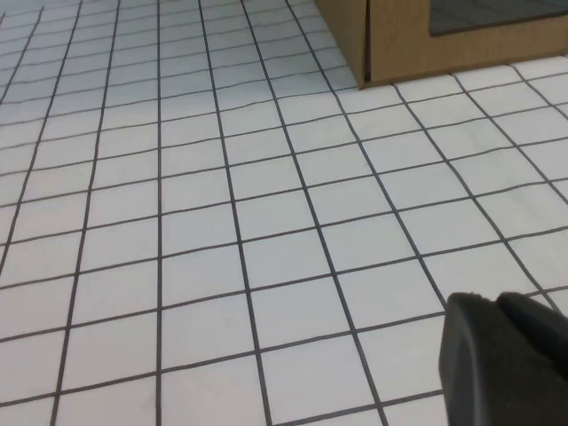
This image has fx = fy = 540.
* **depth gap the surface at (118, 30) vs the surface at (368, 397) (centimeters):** 32.8
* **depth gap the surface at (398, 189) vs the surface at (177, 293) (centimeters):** 4.6
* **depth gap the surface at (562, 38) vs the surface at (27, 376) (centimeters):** 17.4
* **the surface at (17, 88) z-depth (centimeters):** 48.7
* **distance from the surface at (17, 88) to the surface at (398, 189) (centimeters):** 35.8
